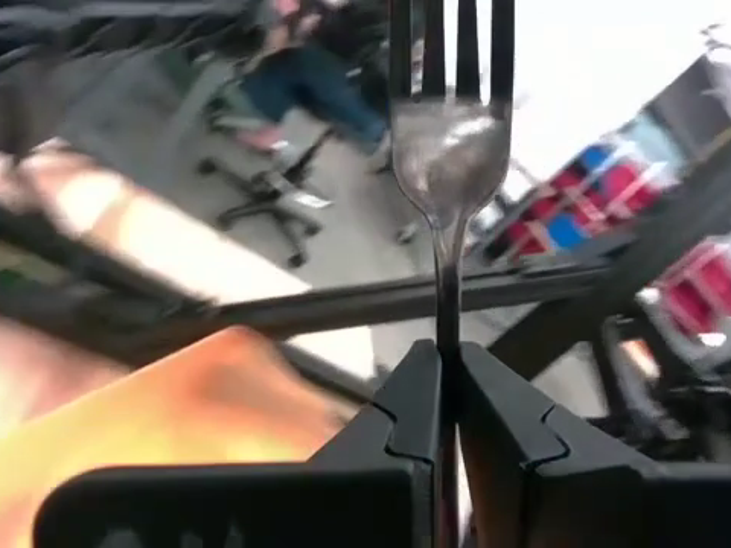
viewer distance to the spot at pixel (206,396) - 31.7cm
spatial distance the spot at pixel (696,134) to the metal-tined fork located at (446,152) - 465.9cm
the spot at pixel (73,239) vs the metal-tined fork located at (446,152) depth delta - 22.3cm
